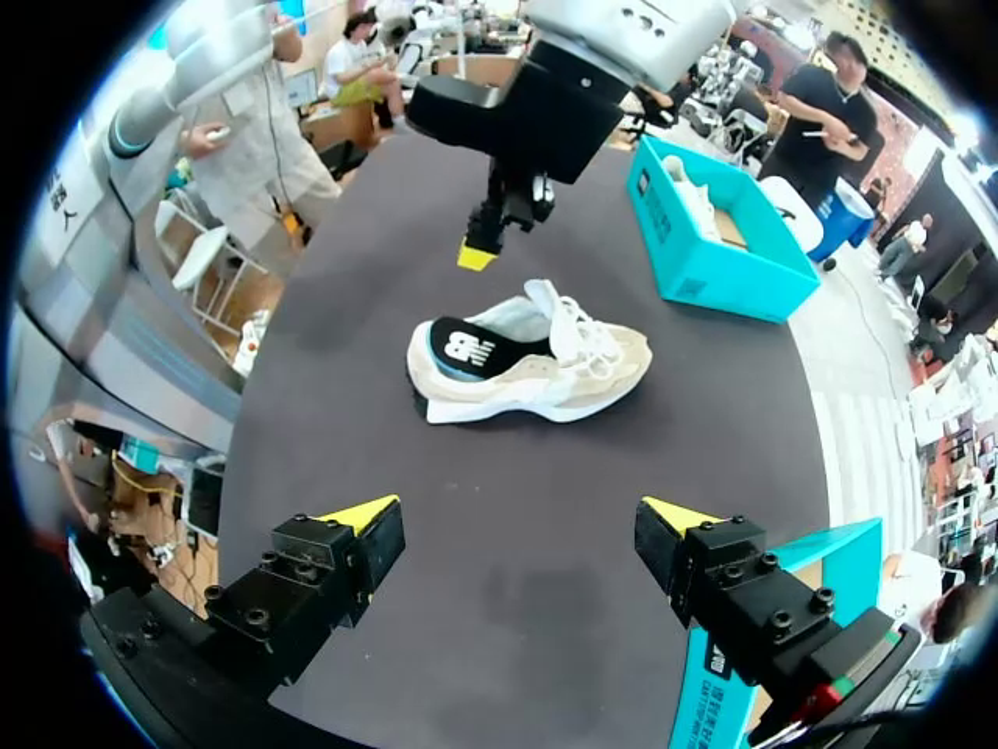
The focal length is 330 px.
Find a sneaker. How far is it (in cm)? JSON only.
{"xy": [530, 365], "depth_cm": 30.0}
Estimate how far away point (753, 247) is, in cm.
56.1
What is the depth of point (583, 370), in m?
0.334
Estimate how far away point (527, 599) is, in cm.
30.5
